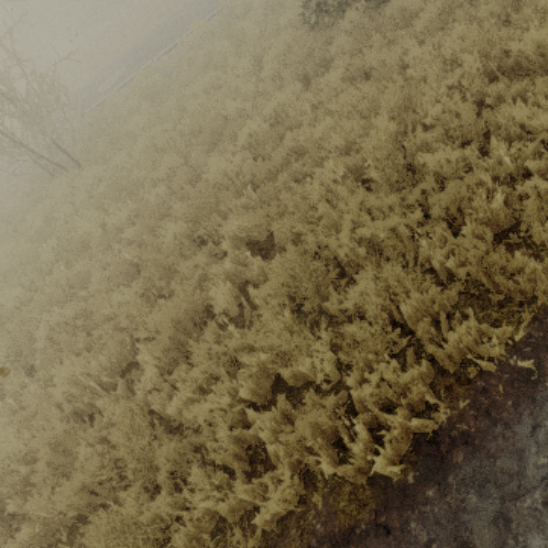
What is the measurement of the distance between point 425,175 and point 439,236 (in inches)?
42.3

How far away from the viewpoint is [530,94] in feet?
16.0

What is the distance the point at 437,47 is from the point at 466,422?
18.6ft

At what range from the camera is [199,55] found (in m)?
13.2

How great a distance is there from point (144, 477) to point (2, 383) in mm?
4854

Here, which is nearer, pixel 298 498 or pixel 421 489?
pixel 421 489

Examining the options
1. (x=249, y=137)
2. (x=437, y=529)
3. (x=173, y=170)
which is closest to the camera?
(x=437, y=529)

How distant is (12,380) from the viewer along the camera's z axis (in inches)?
297

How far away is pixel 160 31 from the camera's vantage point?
68.6 ft

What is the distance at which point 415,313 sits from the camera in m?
4.34

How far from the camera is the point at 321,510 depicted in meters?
4.03

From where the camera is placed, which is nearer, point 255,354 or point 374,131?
point 255,354

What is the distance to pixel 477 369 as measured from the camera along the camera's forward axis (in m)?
3.95

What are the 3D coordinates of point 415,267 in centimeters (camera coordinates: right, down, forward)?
(134, -8, 461)

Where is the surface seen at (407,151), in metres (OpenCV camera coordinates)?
(1.58, -1.47, 5.59)

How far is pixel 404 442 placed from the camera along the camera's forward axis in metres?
3.84

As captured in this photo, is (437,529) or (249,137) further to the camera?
(249,137)

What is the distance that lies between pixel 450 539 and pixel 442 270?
2.15 m

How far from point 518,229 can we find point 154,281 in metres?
4.66

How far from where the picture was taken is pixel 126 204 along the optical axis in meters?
9.93

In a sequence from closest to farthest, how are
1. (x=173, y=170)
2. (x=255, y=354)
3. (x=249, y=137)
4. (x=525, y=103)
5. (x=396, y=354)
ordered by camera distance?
(x=396, y=354)
(x=255, y=354)
(x=525, y=103)
(x=249, y=137)
(x=173, y=170)

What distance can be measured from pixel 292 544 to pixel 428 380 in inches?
64.5

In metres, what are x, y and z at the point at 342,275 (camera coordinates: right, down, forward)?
(0.76, -0.01, 5.45)
